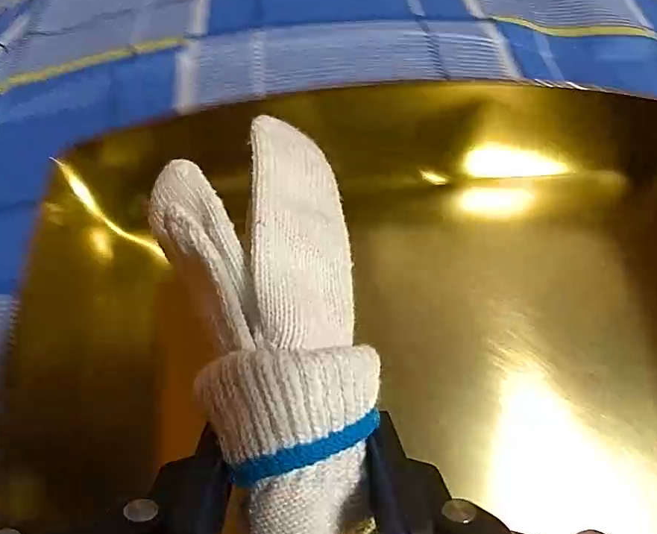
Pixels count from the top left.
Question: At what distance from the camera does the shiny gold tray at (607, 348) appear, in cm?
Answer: Looks like 15.8cm.

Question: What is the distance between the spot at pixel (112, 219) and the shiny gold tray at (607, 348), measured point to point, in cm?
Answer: About 20.7cm.

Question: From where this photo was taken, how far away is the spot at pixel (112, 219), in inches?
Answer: The camera is 6.8in from the spot at pixel (112, 219).

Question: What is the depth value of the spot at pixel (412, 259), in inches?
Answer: Around 6.9in.

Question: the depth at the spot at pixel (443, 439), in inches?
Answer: Somewhere near 5.8in.

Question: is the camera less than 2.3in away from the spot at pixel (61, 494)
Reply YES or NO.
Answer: NO

